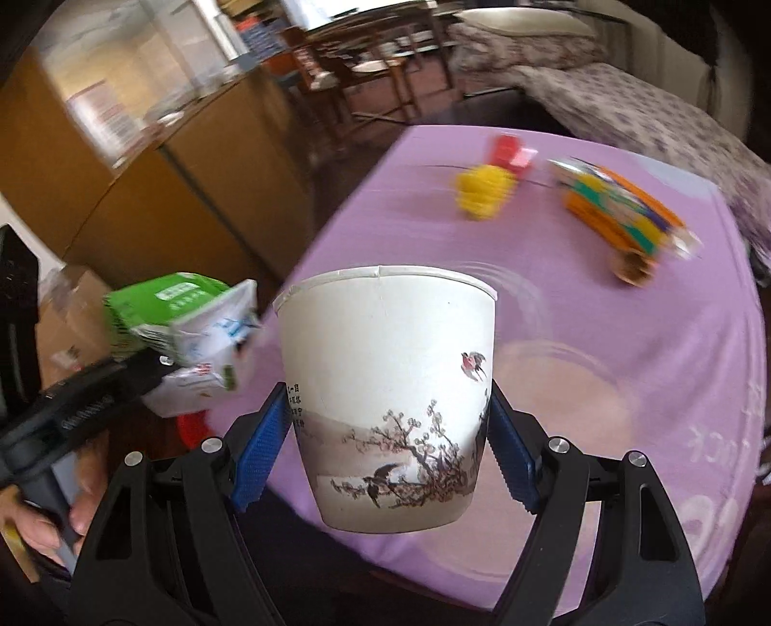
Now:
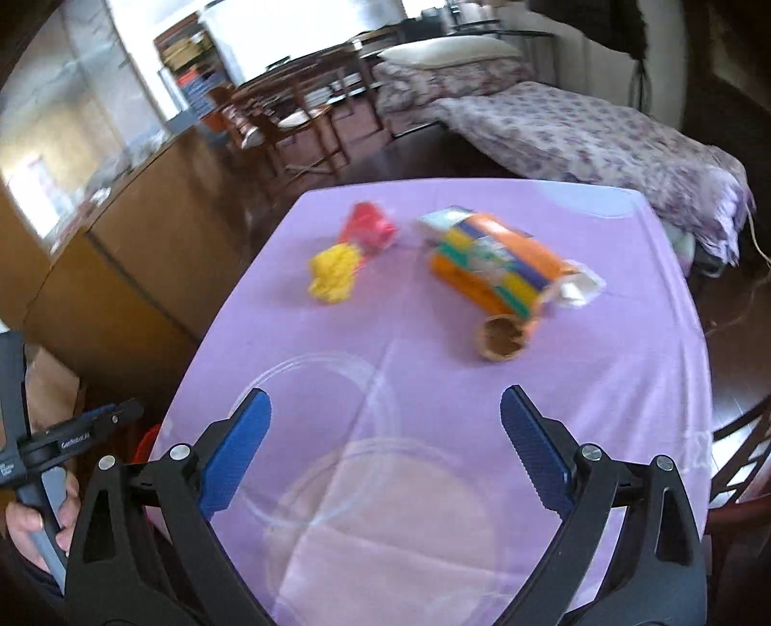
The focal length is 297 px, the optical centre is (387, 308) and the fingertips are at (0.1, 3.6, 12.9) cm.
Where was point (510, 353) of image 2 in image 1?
[639, 281]
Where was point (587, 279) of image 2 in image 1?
[690, 236]
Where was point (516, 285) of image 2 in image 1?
[646, 226]
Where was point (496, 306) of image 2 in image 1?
[624, 242]
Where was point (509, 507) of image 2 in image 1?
[644, 411]
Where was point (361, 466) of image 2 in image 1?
[521, 366]
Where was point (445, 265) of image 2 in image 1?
[579, 202]
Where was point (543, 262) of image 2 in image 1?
[664, 211]
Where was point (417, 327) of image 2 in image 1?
[557, 249]
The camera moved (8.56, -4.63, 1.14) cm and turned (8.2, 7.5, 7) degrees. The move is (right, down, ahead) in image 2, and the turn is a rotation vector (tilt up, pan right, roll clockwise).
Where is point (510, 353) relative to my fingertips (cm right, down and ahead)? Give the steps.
Match in image 1: (639, 281)
Lens distortion: too large to triangulate
Depth ≈ 17.8 cm
Right of the camera ≈ 7.9 cm
Down from the camera ≈ 2.9 cm
From the fingertips = (right, down, depth) - fingertips = (7.9, 2.9, 17.8) - (0.1, 3.6, 12.9) = (7.8, -0.7, 4.9) cm
Would closing now pinch that exact spot? no
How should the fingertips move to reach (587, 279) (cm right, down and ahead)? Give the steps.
Match in image 1: (690, 236)
Lens distortion: too large to triangulate
Depth ≈ 17.1 cm
Right of the camera ≈ 13.9 cm
Down from the camera ≈ -2.0 cm
From the fingertips = (right, down, depth) - fingertips = (13.9, -2.0, 17.1) - (0.1, 3.6, 12.9) = (13.8, -5.6, 4.2) cm
Would closing now pinch that exact spot? no
